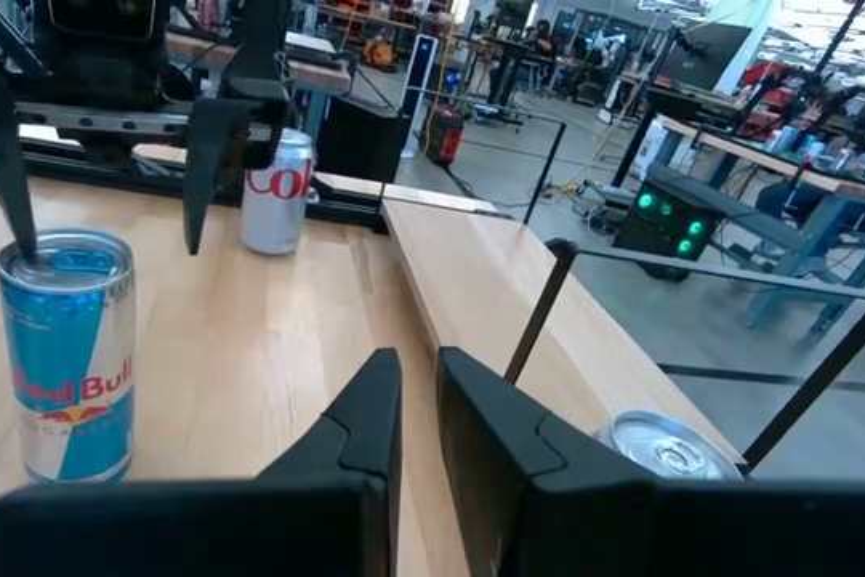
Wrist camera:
Compared with the jaws, the silver can located at (274, 199) is off to the left.
